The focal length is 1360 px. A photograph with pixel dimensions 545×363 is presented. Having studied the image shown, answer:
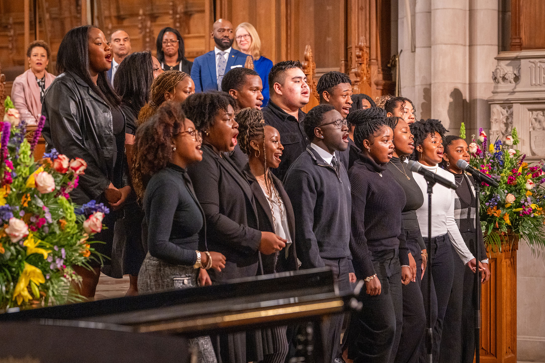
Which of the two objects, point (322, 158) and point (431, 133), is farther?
point (431, 133)

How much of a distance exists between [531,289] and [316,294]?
33.8ft

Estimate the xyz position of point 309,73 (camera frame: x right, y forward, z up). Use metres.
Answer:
(0.42, 15.40, 1.22)

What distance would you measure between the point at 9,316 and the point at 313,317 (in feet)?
2.50

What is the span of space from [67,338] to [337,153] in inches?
223

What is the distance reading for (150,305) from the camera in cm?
360

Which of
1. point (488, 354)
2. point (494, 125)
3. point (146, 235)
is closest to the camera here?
point (146, 235)

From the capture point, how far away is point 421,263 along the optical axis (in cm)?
919

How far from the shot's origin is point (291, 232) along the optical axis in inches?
275

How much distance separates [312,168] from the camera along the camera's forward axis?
7.46 metres

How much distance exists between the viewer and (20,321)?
3295mm

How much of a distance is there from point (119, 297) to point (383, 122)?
5115 millimetres

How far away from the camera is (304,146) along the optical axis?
8.60 metres

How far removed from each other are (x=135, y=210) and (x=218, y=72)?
5.19 meters

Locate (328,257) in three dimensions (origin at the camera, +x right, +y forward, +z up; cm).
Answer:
(31, 744, -42)

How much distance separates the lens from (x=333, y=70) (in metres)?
17.4

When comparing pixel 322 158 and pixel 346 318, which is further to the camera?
pixel 346 318

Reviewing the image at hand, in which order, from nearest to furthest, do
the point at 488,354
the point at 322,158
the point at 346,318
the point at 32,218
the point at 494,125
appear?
the point at 32,218
the point at 322,158
the point at 346,318
the point at 488,354
the point at 494,125

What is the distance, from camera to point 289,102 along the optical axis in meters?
8.76

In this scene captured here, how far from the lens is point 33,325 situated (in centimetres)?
276

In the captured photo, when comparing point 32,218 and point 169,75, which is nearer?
point 32,218

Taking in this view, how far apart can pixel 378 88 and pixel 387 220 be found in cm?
958

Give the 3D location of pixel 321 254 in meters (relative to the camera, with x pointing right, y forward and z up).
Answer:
(0.26, 7.39, -0.40)
